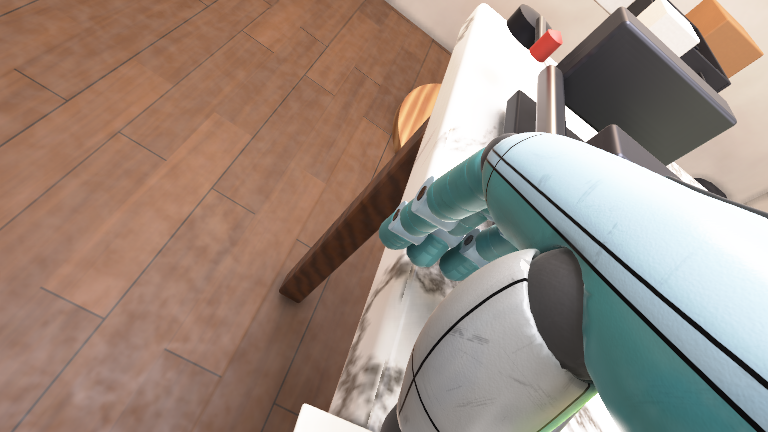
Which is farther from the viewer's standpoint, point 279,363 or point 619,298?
point 279,363

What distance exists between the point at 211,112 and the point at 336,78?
1.718ft

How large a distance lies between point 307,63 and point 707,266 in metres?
1.581

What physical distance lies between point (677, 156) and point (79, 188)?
102.9 centimetres

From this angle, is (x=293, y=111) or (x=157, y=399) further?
(x=293, y=111)

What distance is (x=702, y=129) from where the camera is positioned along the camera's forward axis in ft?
1.160

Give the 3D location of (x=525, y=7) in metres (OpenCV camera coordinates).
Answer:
(0.133, -0.196, 0.409)

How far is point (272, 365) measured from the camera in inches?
36.56

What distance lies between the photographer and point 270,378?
91.3cm

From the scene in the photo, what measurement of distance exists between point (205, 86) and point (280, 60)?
0.316m

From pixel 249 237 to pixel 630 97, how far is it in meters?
0.889

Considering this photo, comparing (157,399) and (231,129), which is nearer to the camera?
(157,399)

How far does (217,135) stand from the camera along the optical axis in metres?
1.157

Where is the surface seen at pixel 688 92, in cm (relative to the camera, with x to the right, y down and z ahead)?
(23.5, -9.5, 33.7)

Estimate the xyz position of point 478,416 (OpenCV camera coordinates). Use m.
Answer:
(0.019, 0.041, 0.089)

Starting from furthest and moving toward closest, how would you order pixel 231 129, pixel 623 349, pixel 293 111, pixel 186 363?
pixel 293 111, pixel 231 129, pixel 186 363, pixel 623 349

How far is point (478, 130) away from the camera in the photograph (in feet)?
1.264

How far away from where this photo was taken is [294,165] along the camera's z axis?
1.247 metres

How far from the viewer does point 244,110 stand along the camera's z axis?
125.2cm

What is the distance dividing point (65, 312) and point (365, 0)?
172.2 centimetres

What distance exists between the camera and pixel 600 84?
350mm

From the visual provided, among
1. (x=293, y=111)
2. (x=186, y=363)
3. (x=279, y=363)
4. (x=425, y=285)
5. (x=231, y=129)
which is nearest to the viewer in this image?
(x=425, y=285)

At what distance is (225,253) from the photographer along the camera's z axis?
1001 millimetres
